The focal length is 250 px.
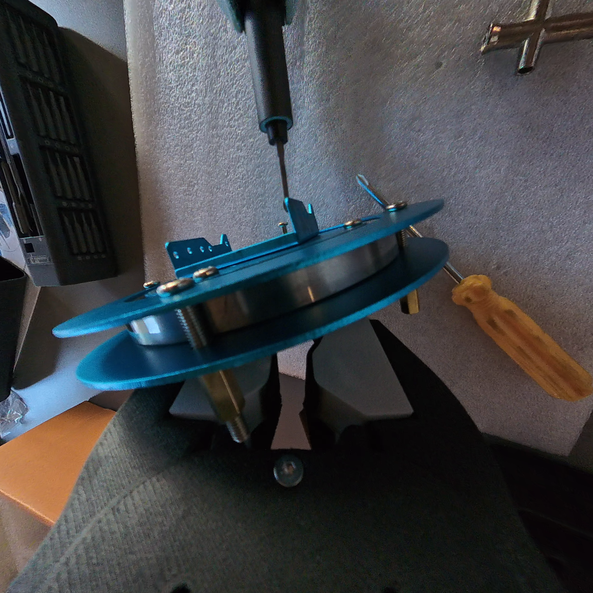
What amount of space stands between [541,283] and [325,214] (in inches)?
4.35

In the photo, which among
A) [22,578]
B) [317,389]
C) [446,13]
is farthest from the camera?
[446,13]

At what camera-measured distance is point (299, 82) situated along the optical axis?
0.128 m

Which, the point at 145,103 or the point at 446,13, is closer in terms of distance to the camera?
the point at 446,13

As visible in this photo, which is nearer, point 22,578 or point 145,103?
point 22,578

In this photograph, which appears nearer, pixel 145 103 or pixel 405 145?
pixel 405 145

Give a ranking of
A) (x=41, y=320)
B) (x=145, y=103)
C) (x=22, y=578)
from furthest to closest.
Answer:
(x=41, y=320)
(x=145, y=103)
(x=22, y=578)

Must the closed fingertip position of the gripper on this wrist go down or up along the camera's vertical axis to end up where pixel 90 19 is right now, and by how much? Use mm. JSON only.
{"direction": "up", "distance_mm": 159}

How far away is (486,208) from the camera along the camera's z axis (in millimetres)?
118

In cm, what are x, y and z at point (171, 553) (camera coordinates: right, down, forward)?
(-2.0, 4.2, 4.1)

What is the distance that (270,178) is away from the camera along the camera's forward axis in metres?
0.145

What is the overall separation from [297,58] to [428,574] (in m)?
0.185

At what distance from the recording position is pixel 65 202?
16.6 centimetres

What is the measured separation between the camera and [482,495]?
52 millimetres

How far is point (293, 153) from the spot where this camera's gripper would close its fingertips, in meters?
0.066

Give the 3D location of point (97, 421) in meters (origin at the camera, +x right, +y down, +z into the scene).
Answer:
(-0.050, 0.032, 0.063)

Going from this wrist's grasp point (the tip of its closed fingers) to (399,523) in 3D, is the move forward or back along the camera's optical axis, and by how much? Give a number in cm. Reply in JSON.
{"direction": "back", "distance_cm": 10.9}

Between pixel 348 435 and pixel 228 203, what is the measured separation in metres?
0.144

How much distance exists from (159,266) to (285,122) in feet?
0.436

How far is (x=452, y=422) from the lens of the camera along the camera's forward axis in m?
0.065

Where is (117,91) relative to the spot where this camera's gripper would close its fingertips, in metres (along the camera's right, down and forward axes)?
(-0.117, -0.120, 0.010)

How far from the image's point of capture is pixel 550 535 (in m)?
0.045

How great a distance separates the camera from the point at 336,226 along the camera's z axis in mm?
127

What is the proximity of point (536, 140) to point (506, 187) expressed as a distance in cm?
2.0

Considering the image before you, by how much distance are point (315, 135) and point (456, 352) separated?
14.0 cm

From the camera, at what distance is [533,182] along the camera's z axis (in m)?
0.110

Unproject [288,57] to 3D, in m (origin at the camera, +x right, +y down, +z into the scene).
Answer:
(-0.004, -0.121, 0.126)
